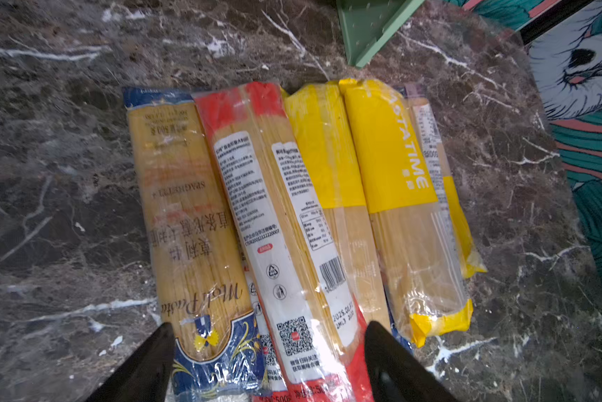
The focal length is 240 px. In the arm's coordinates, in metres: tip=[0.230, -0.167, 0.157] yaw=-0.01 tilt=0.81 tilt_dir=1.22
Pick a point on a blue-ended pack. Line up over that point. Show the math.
Blue-ended pack: at (195, 259)
Spot straight below the gripper: (221, 304)
Error right in the image ≈ -0.022 m
Error up in the image ≈ 0.033 m
Image right, in the arm's axes = (cos(yaw), sin(yaw)) = (cos(-0.01), sin(-0.01)) = (1.000, -0.010)
Image up, in the arm's axes = (-sin(yaw), cos(yaw)) = (0.010, 1.000)
Move = error right · image right + error up · image up = -0.022 · (1.000, -0.010) + 0.033 · (0.010, 1.000) = (-0.022, 0.033) m
Target = tip + move = (0.230, -0.167) + (-0.022, 0.033) = (0.208, -0.134) m
Distance to move = √((-0.022)² + 0.033²) = 0.040 m
Lined up already (within 0.02 m)? 0.040 ≥ 0.02, so no
